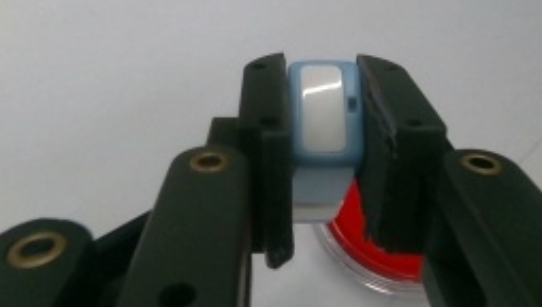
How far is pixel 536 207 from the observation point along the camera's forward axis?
67 millimetres

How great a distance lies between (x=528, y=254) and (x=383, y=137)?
0.119ft

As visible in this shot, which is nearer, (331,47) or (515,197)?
(515,197)

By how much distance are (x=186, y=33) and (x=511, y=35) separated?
206 mm

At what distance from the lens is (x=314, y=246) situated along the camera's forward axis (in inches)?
8.04

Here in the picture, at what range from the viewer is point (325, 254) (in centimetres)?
20.2

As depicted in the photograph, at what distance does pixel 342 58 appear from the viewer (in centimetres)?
26.8

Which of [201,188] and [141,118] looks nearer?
[201,188]

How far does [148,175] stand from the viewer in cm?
21.8

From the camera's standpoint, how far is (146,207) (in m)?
0.209

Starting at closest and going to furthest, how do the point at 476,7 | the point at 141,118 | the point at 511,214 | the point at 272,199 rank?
1. the point at 511,214
2. the point at 272,199
3. the point at 141,118
4. the point at 476,7

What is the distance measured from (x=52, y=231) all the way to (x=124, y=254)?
0.047 ft

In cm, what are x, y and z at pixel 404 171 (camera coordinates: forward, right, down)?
(8.6, 2.5, 0.3)

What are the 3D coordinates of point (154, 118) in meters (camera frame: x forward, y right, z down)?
(0.236, -0.059, -0.018)

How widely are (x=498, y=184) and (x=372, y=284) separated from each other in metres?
0.131

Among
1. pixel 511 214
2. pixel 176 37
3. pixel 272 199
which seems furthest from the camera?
pixel 176 37

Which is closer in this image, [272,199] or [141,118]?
[272,199]

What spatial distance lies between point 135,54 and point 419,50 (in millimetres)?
167

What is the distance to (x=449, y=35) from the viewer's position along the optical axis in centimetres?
28.7

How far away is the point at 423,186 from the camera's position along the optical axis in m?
0.087

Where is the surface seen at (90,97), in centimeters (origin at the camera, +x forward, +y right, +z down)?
(24.1, -9.3, -3.0)

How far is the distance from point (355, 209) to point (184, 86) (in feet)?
0.372

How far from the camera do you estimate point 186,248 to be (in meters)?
0.061
